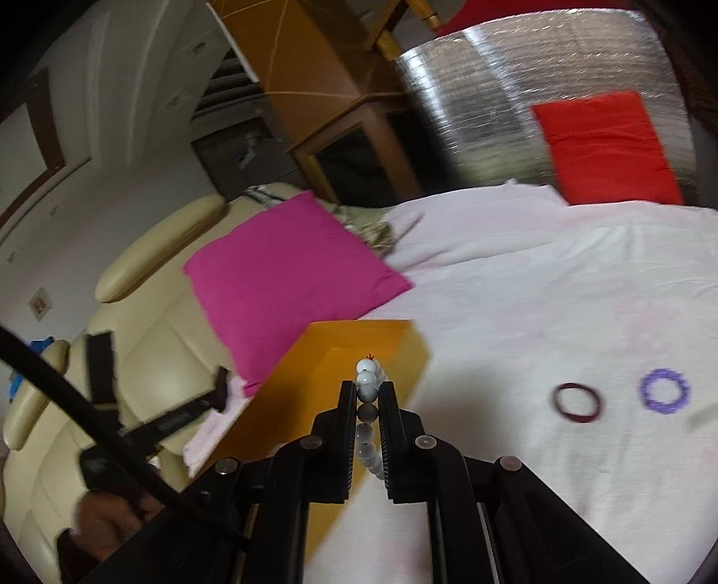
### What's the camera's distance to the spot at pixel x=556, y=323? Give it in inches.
Roughly 10.8 inches.

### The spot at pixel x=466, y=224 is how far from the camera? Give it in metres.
It's 0.534 metres away.

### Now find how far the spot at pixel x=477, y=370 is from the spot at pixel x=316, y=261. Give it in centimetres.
~36.2 centimetres

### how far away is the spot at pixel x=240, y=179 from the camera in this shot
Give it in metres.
Maybe 3.932 metres.

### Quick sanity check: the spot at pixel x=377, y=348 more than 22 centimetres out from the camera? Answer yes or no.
Yes

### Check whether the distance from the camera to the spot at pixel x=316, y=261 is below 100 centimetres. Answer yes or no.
Yes

